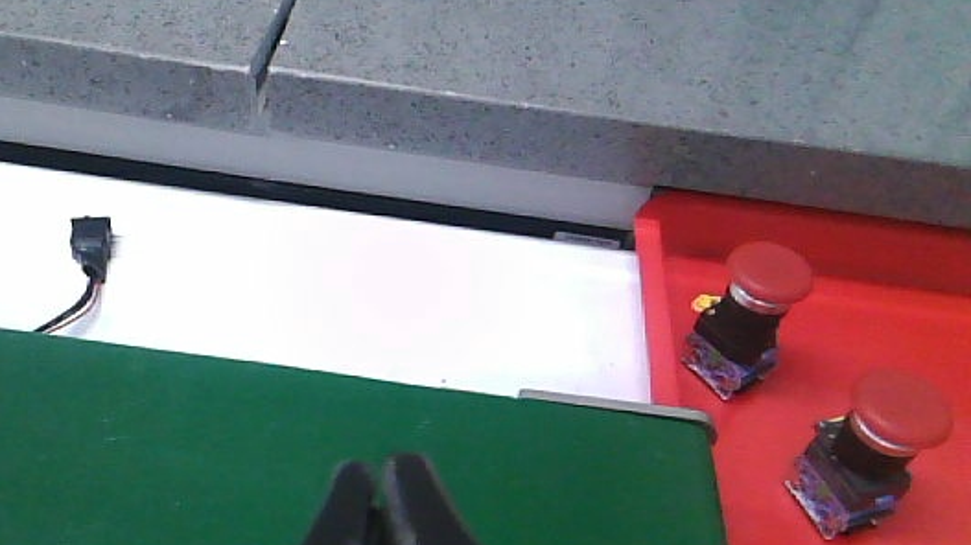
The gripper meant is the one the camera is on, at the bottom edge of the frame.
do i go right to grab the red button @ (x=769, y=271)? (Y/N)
Y
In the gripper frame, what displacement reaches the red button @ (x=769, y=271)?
right: 17.2 cm / down: 6.9 cm / forward: 29.1 cm
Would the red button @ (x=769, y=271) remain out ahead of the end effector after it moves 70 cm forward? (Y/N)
N
